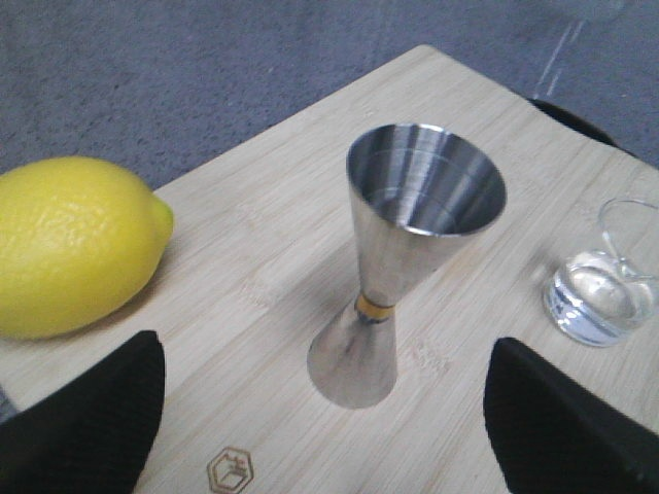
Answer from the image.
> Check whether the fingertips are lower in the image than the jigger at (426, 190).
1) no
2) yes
2) yes
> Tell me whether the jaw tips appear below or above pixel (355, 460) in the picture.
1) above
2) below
1) above
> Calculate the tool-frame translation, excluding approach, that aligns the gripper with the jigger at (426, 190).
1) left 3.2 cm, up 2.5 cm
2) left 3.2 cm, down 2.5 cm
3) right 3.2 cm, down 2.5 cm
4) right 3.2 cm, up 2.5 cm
4) right 3.2 cm, up 2.5 cm
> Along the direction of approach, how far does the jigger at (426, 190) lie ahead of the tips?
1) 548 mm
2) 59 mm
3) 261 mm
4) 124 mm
2) 59 mm
